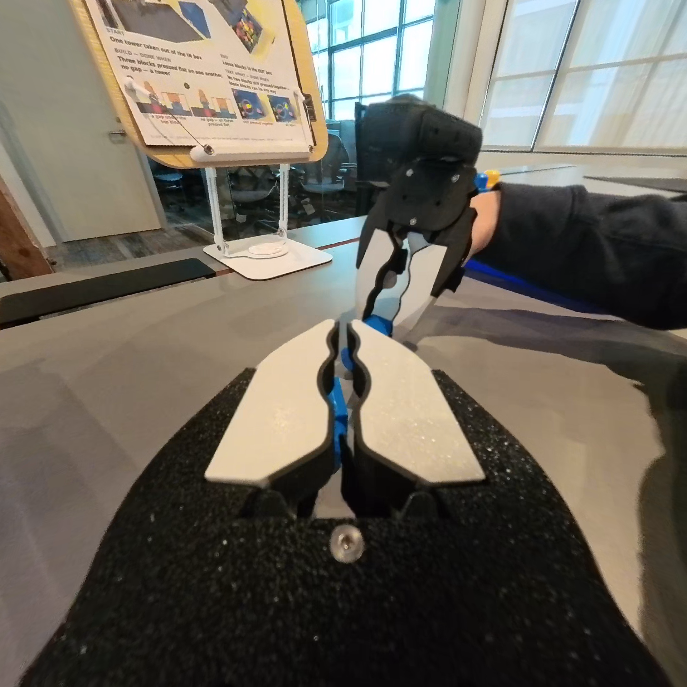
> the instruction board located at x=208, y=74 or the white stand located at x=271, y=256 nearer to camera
instruction board
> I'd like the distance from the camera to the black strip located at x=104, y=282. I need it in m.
0.430
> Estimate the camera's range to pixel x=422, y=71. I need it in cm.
382.5
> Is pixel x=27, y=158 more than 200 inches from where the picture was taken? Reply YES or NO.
NO
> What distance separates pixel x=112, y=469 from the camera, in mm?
187
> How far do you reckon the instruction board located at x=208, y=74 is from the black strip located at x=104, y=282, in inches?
12.7
